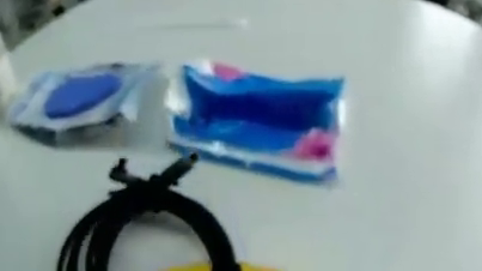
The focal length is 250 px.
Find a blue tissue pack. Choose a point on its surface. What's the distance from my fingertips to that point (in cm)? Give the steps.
Where the fingertips would meet: pixel (244, 255), depth ≈ 12.8 cm
Blue tissue pack: pixel (262, 124), depth ≈ 19.3 cm
Forward = object depth - fingertip depth = 19.3 - 12.8 = 6.5 cm
Right of the fingertips ≈ 1.9 cm
Down from the fingertips ≈ -7.7 cm
Total distance = √(forward² + right² + down²) = √(6.5² + 1.9² + (-7.7)²) = 10.3 cm
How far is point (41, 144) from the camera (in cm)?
21.9
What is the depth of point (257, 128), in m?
0.192
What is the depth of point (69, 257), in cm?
12.8
